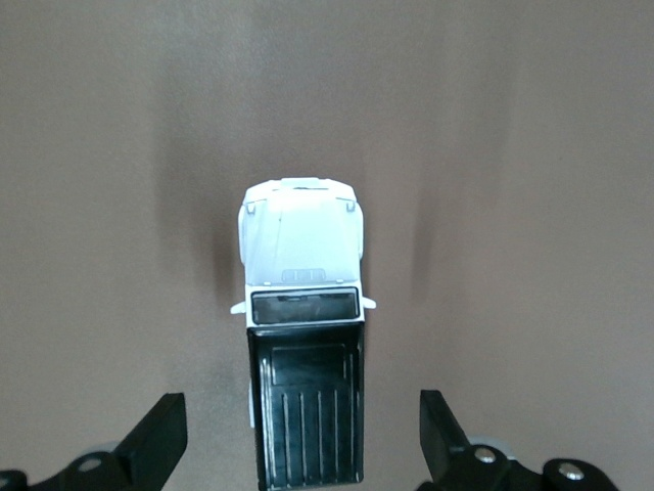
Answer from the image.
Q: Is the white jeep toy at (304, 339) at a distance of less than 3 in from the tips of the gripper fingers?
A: yep
